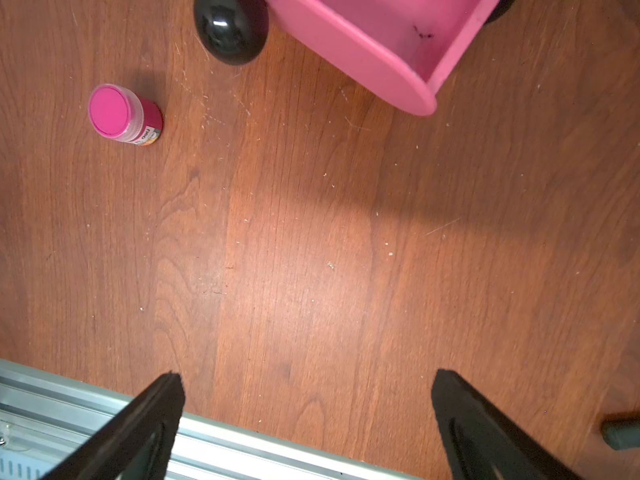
Can you tell how far the open drawer @ (374,49) is from the camera?
Answer: 0.088 m.
What's the camera's distance to the point at (204,464)?
Answer: About 0.253 m.
Looking at this photo, what's the depth of the point at (377,154)?
Answer: Close to 0.193 m.
Along the viewing direction, how far away is the point at (369,449)?
Answer: Somewhere near 0.236 m.
Estimate how far from the lens the point at (624,137) is.
Answer: I'd estimate 0.179 m.
Is the point at (553,171) out past 0.3 m from the camera? Yes or no?
Answer: No.
